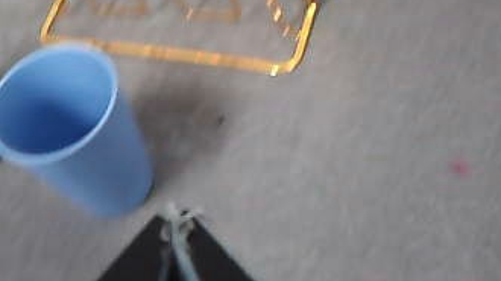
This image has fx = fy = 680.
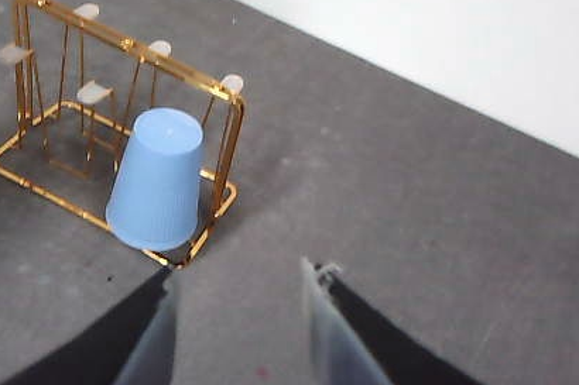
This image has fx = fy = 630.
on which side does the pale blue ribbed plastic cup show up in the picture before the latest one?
left
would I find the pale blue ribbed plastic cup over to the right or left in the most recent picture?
left
